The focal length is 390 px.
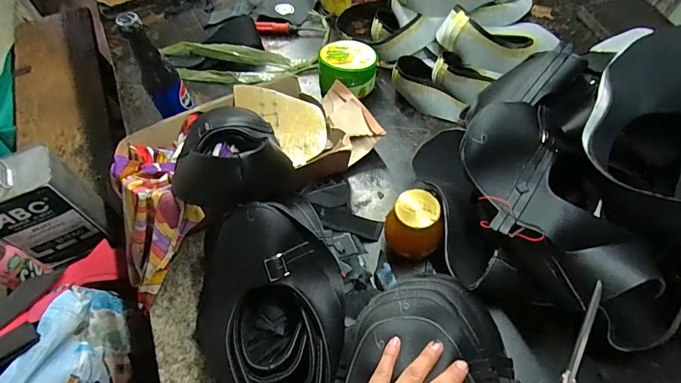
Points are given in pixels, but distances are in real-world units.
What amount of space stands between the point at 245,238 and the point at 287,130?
0.730ft

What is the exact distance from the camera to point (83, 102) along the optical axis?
1.05 metres

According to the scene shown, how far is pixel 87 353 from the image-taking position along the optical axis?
58.7cm

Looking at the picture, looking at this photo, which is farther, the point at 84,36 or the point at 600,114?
the point at 84,36

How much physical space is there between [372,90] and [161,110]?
35.2cm

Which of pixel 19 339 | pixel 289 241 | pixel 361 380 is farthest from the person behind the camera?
pixel 19 339

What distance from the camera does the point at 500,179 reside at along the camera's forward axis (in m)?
0.44

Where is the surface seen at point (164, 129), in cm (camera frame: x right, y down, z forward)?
(-26.7, -9.4, 59.2)

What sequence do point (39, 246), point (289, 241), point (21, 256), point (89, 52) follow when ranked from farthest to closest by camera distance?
point (89, 52)
point (39, 246)
point (21, 256)
point (289, 241)

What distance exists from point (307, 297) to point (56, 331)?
1.374 ft

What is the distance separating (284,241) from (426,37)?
49.5 cm

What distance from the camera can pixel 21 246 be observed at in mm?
746

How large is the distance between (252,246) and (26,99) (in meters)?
1.09

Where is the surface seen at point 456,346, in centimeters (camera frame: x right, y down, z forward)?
(11.8, 15.8, 39.7)

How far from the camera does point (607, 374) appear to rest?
44.0 centimetres

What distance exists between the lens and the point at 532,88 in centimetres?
48.1

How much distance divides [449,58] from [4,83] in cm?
135.1

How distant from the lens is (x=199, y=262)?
0.52 metres

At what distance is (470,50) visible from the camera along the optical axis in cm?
65.5

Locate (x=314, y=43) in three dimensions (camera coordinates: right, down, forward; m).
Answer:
(-0.053, -0.307, 0.809)

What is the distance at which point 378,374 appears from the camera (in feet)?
1.20

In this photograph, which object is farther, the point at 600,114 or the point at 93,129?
the point at 93,129
